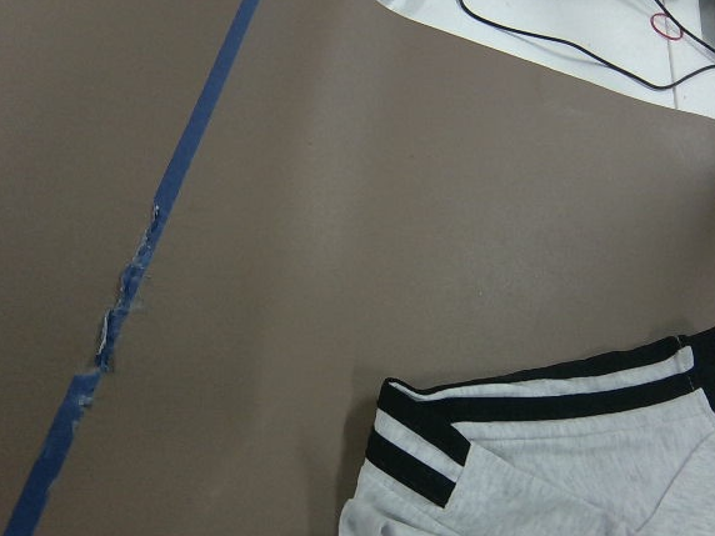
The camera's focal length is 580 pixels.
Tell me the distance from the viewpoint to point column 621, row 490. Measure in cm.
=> 27.9
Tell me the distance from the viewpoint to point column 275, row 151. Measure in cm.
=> 32.4
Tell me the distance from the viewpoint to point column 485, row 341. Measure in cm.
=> 30.1
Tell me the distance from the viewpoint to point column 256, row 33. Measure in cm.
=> 36.1
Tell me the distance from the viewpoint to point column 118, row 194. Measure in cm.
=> 28.9
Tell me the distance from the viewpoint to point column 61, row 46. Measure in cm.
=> 32.2
